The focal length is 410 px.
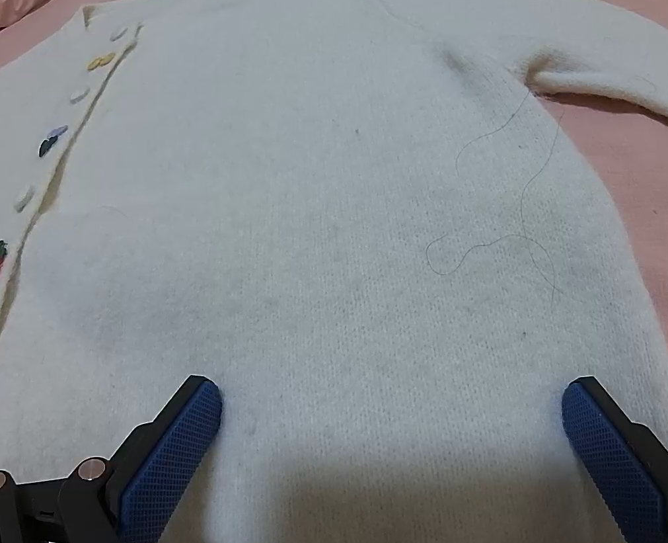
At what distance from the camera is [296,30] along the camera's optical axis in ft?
0.649

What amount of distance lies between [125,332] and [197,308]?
1.05 inches

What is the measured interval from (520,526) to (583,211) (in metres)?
0.093

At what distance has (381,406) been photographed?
0.322 feet

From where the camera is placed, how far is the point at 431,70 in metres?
0.163

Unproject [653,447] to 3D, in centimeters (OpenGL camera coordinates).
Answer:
(6.5, -3.8, -5.9)

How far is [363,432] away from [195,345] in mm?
53

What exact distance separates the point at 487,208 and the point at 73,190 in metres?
0.174

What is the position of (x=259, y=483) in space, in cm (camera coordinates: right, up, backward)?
(-2.0, -5.3, -9.2)

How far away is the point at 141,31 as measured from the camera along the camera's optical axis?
24.0 centimetres

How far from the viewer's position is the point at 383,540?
8.3 centimetres

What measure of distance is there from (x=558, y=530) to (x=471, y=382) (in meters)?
0.048

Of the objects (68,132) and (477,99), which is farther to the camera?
(68,132)

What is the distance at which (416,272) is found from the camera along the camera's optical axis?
114mm

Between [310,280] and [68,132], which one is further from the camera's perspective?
[68,132]

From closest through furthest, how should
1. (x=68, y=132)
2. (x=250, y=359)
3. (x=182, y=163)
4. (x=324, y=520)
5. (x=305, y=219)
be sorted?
(x=324, y=520), (x=250, y=359), (x=305, y=219), (x=182, y=163), (x=68, y=132)

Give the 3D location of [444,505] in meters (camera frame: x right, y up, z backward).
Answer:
(0.025, -0.057, -0.085)

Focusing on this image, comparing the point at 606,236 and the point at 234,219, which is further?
the point at 234,219

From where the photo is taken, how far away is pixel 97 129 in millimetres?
179

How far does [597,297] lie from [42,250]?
199mm

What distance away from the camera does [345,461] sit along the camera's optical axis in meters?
0.093

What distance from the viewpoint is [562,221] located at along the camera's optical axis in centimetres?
10.8

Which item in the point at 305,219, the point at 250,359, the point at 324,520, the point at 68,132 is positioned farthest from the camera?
the point at 68,132
